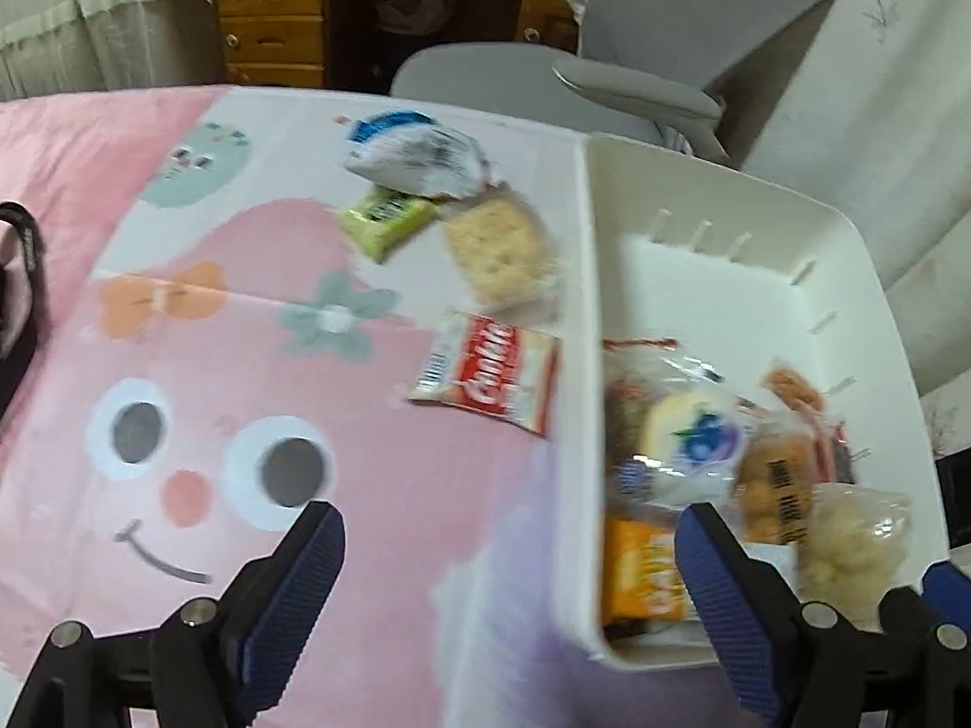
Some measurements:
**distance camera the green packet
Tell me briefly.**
The green packet sits 34.0 cm from the camera.

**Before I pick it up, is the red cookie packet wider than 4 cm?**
Yes.

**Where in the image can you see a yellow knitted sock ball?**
No yellow knitted sock ball in view, so I can't say.

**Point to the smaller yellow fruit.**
I can't spot any smaller yellow fruit.

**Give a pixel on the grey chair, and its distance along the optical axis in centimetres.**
x=673, y=7, 62.8 cm

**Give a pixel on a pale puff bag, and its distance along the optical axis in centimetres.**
x=851, y=537, 22.0 cm

